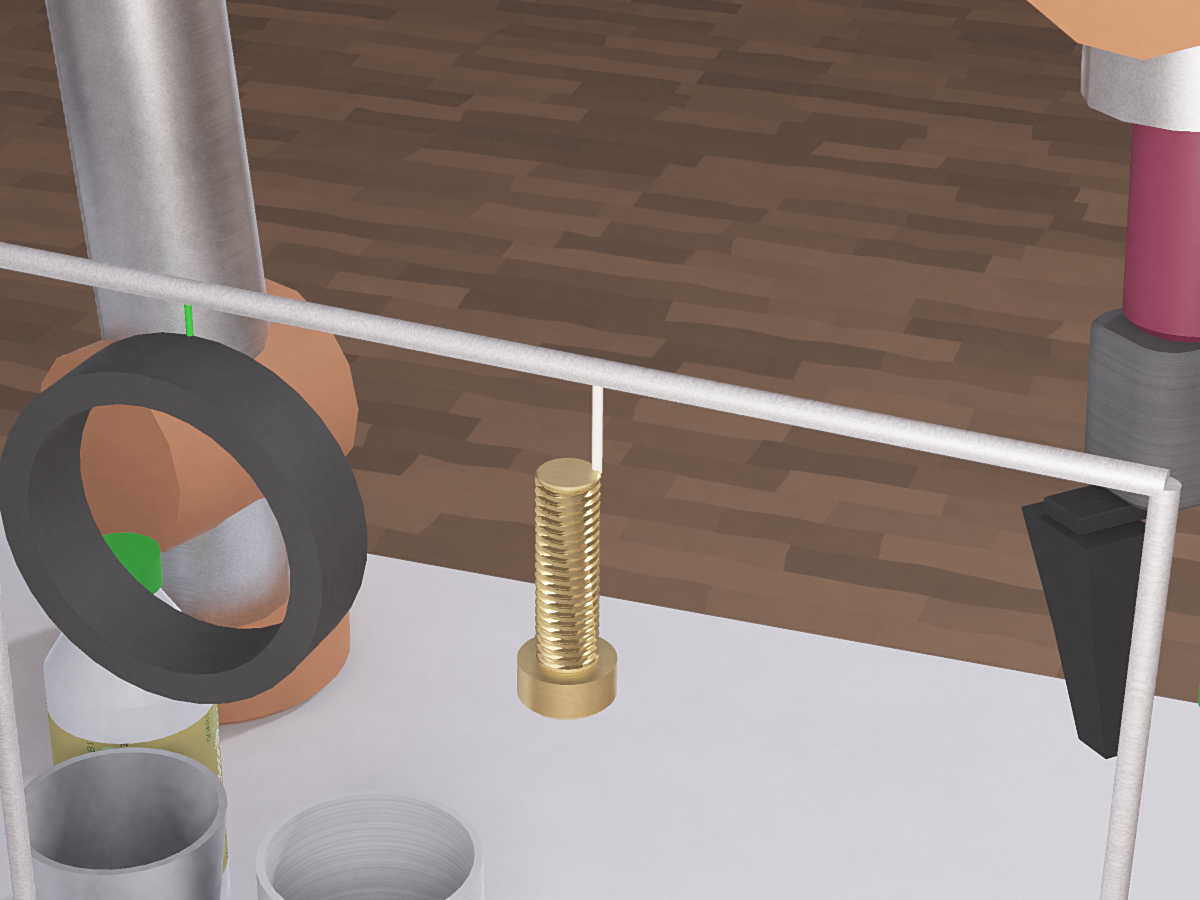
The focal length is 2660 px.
By how much does the camera's distance to the surface at <323, 24> exceed its distance to the surface at <368, 494>? Tell me briefly. Answer: Looks like 1.21 m.
Distance, the bolt at pixel <567, 599> to the surface at <288, 55>? Tell me briefly. Answer: Estimated: 3.15 m.
Which has the larger distance to the camera, the surface at <1128, 315> or the bolt at pixel <567, 599>? Answer in a sentence. Answer: That would be the surface at <1128, 315>.
Where along the depth axis is the surface at <288, 55>, counting from the camera? Tell me briefly. Answer: Looks like 3.70 m.
Looking at this photo, what's the depth of the surface at <474, 507>? Tell me briefly. Answer: About 2.59 m from the camera.
